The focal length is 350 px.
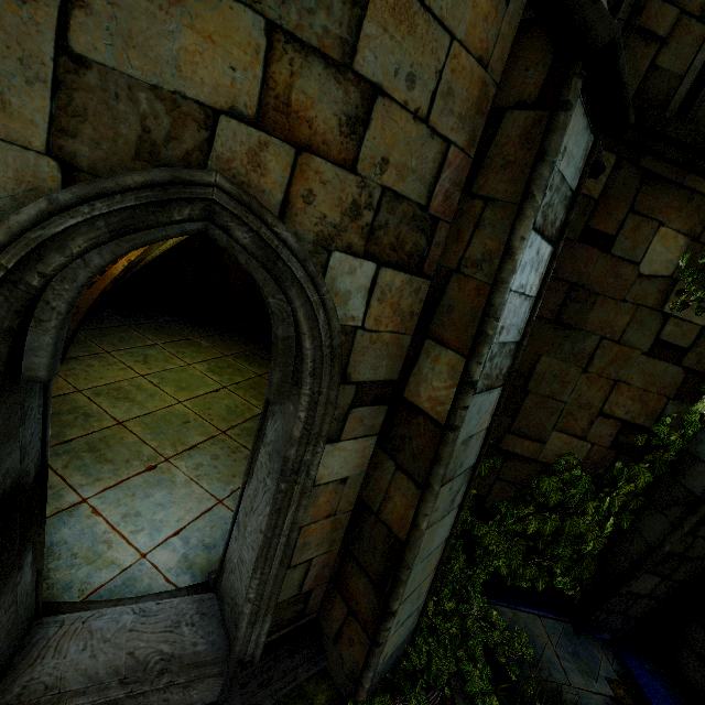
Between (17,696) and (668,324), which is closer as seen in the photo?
(17,696)

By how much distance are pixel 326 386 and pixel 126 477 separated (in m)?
4.06

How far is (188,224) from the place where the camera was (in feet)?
6.05

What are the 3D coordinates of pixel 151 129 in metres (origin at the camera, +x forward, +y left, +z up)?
(1.53, 0.87, 0.97)

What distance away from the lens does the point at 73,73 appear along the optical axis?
1391 mm

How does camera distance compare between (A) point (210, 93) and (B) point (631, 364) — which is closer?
(A) point (210, 93)

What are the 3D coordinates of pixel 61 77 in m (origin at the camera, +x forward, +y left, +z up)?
(1.38, 1.14, 1.08)

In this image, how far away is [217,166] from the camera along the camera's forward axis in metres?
1.66

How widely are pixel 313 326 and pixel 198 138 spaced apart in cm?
110

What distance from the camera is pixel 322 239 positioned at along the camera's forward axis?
6.62 feet

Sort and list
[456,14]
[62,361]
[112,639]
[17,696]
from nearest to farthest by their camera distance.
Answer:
[456,14] → [17,696] → [112,639] → [62,361]

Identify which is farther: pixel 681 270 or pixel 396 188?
pixel 681 270

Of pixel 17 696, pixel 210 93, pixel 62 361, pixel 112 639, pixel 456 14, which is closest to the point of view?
pixel 210 93

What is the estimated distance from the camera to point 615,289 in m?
4.04

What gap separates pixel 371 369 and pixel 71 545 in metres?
3.90

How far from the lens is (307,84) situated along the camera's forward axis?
169 centimetres

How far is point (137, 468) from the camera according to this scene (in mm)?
4984

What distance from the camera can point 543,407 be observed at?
440 cm

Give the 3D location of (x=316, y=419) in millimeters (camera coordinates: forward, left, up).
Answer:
(2449, 249, -463)

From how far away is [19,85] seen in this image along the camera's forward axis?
1360mm

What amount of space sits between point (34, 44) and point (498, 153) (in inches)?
93.9

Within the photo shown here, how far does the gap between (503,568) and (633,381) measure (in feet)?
9.58

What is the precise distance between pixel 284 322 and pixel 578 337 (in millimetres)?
3642
